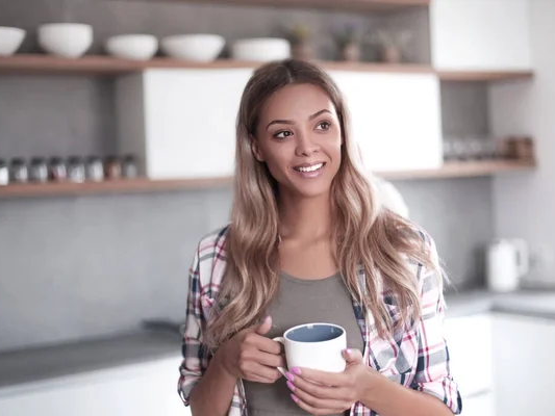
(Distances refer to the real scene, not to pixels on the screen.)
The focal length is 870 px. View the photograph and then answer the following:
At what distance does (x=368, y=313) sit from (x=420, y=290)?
4.1 inches

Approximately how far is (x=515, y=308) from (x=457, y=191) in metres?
0.84

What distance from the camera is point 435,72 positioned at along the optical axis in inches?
142

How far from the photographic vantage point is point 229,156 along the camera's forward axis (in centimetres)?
312

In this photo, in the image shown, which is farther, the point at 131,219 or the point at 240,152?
the point at 131,219

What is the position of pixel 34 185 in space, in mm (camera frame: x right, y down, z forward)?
(-777, -72, 2788)

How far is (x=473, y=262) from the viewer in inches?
162

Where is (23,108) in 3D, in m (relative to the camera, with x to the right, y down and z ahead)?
(-0.88, -0.35, 3.03)

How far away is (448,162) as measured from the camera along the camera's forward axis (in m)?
3.79

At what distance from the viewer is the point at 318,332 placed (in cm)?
147

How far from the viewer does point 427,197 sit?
4001mm

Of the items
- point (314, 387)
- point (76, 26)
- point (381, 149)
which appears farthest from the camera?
point (381, 149)

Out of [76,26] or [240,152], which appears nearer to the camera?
[240,152]

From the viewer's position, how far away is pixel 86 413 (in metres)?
2.61

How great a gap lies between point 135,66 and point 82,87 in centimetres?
30

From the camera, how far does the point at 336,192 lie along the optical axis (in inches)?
66.5

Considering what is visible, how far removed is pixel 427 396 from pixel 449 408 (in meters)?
0.05

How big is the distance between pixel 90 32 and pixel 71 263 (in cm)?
82

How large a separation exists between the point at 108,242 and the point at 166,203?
0.89 ft

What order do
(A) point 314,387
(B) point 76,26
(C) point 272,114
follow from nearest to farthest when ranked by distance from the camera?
(A) point 314,387 → (C) point 272,114 → (B) point 76,26

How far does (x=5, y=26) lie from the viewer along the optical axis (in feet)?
9.82

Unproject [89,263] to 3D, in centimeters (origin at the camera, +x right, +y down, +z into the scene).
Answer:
(-68, 20, 316)

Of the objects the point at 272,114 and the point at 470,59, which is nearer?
the point at 272,114
